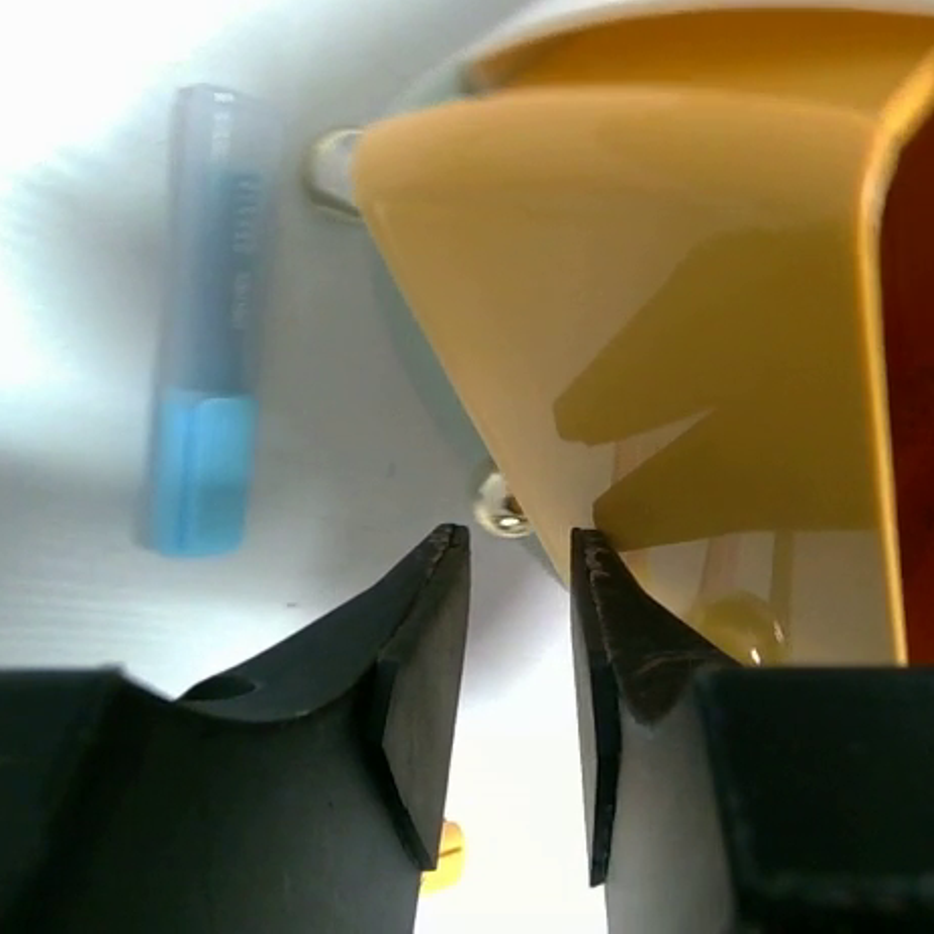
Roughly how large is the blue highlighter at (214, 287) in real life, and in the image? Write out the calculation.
Real size ≈ 11.5 cm
Endpoints: (193, 553), (230, 92)
Size in pixels = sqrt((230 - 193)^2 + (553 - 92)^2) = 462 px
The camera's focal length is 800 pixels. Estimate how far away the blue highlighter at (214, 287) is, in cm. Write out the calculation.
Depth = focal length * real size / size in pixels = 800 * 11.5 / 462 = 19.9 cm
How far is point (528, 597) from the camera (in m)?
0.329
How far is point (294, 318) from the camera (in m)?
0.223
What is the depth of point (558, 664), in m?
0.357
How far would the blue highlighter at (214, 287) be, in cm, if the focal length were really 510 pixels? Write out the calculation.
Depth = focal length * real size / size in pixels = 510 * 11.5 / 462 = 12.7 cm
